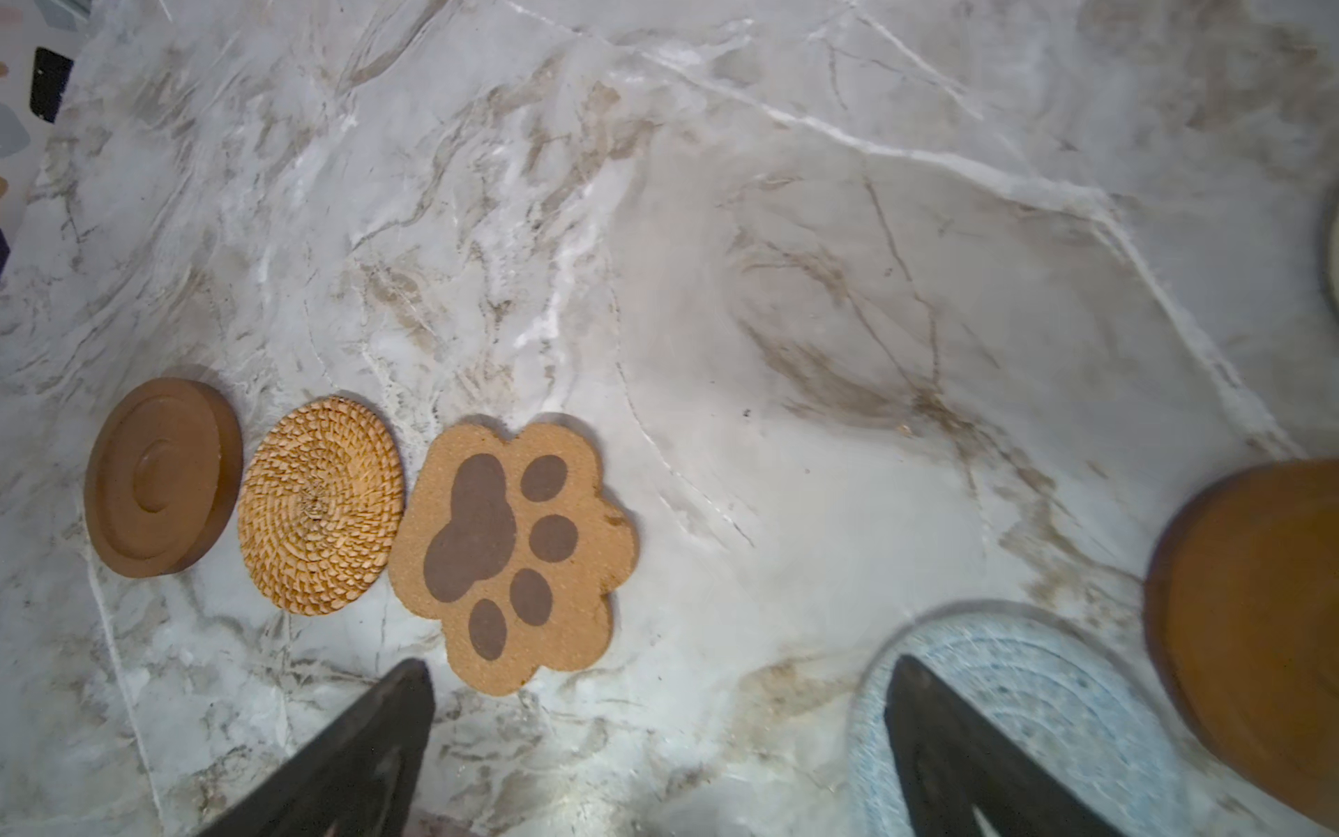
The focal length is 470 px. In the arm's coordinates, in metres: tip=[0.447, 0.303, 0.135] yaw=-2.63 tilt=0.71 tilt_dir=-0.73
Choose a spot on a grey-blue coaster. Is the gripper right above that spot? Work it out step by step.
Grey-blue coaster: pixel (1067, 707)
Where the gripper would land: (724, 595)
Error right in the picture ≈ 0.118 m
Error up in the picture ≈ -0.032 m
Picture right, in the arm's axes = (cos(yaw), sin(yaw)) = (cos(-2.63), sin(-2.63)) = (-0.872, -0.490)
Picture up, in the arm's axes = (-sin(yaw), cos(yaw)) = (0.490, -0.872)
Move = error right × picture right + error up × picture up = 0.118 × (-0.872, -0.490) + (-0.032) × (0.490, -0.872) = (-0.119, -0.030) m
New position = tip + move = (0.447, 0.303) + (-0.119, -0.030) = (0.328, 0.273) m
Distance to move = √((-0.119)² + (-0.030)²) = 0.123 m
Lined up (within 0.02 m)? 0.123 ≥ 0.02, so no
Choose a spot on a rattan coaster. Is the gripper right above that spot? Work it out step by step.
Rattan coaster: pixel (323, 486)
Where the gripper would land: (724, 595)
Error right in the picture ≈ -0.212 m
Error up in the picture ≈ 0.047 m
Picture right, in the arm's axes = (cos(yaw), sin(yaw)) = (cos(-2.63), sin(-2.63)) = (-0.872, -0.490)
Picture up, in the arm's axes = (-sin(yaw), cos(yaw)) = (0.490, -0.872)
Move = error right × picture right + error up × picture up = -0.212 × (-0.872, -0.490) + 0.047 × (0.490, -0.872) = (0.208, 0.063) m
New position = tip + move = (0.447, 0.303) + (0.208, 0.063) = (0.655, 0.366) m
Distance to move = √(0.208² + 0.063²) = 0.217 m
Lined up (within 0.02 m)? 0.217 ≥ 0.02, so no
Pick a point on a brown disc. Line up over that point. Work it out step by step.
Brown disc: pixel (164, 463)
Where the gripper would land: (724, 595)
Error right in the picture ≈ -0.327 m
Error up in the picture ≈ 0.062 m
Picture right, in the arm's axes = (cos(yaw), sin(yaw)) = (cos(-2.63), sin(-2.63)) = (-0.872, -0.490)
Picture up, in the arm's axes = (-sin(yaw), cos(yaw)) = (0.490, -0.872)
Move = error right × picture right + error up × picture up = -0.327 × (-0.872, -0.490) + 0.062 × (0.490, -0.872) = (0.316, 0.106) m
New position = tip + move = (0.447, 0.303) + (0.316, 0.106) = (0.763, 0.409) m
Distance to move = √(0.316² + 0.106²) = 0.333 m
Lined up to begin with (within 0.02 m)? 0.333 ≥ 0.02, so no
